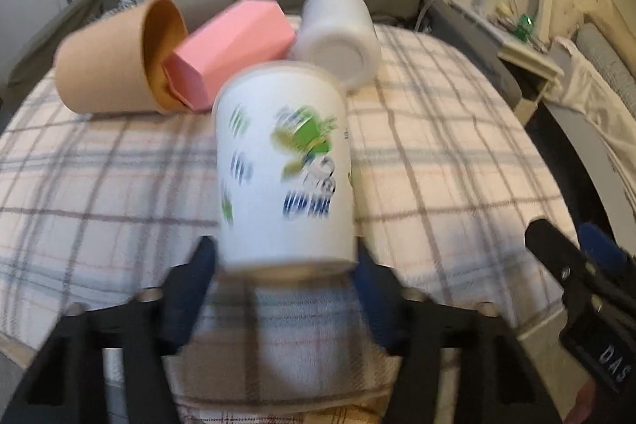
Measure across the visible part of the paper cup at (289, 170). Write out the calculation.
Real span: about 5.2 cm
Edges: (218, 174), (350, 168)
Apparent span = sqrt((350 - 218)^2 + (174 - 168)^2) = 132 px
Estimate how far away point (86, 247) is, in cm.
12.4
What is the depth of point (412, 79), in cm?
25.1
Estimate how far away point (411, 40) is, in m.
0.32
